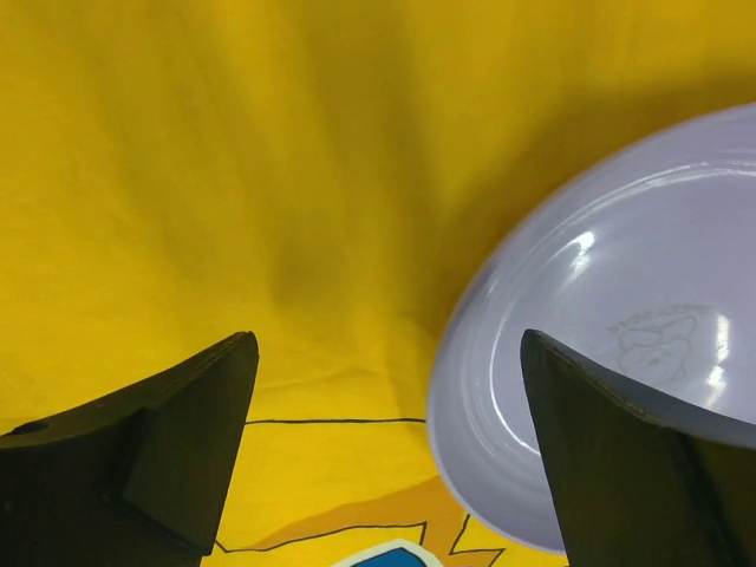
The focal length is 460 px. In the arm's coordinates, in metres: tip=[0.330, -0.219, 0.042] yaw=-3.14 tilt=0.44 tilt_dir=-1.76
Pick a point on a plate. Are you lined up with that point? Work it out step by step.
Plate: pixel (631, 266)
Spot straight below the gripper: (382, 309)
Error right in the picture: about 0.090 m
Error up in the picture: about 0.015 m
Picture right, in the arm's axes = (cos(yaw), sin(yaw)) = (cos(-3.14), sin(-3.14)) = (-1.000, -0.002)
Picture up, in the arm's axes = (-sin(yaw), cos(yaw)) = (0.002, -1.000)
Move = error right * picture right + error up * picture up = 0.090 * (-1.000, -0.002) + 0.015 * (0.002, -1.000) = (-0.090, -0.015) m
Target = tip + move = (0.330, -0.219) + (-0.090, -0.015) = (0.240, -0.234) m
Length of the move = sqrt((-0.090)^2 + (-0.015)^2) = 0.091 m
Lined up (within 0.02 m)? 0.091 >= 0.02, so no
